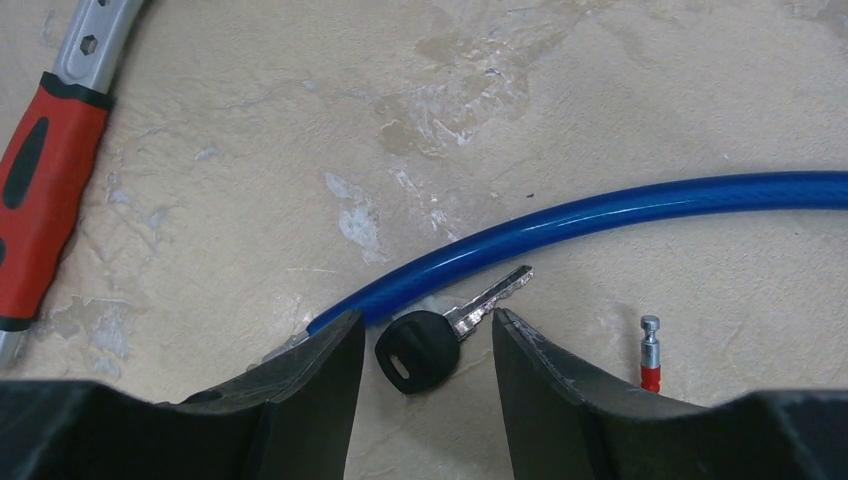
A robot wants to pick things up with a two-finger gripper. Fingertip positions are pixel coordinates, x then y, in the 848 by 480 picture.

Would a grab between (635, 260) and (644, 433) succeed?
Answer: Yes

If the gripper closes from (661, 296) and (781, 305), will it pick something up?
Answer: No

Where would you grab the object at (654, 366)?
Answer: [[598, 345], [686, 346]]

